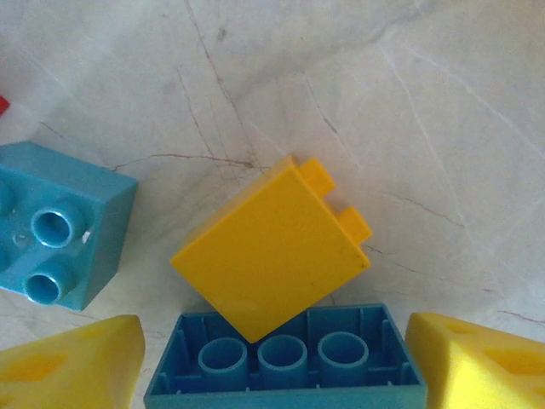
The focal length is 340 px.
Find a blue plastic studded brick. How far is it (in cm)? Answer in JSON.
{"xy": [65, 206], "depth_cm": 7.2}
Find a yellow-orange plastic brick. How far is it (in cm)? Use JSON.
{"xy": [275, 250], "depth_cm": 8.0}
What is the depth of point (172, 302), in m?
0.103
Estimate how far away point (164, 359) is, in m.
0.085
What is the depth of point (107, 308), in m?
0.104
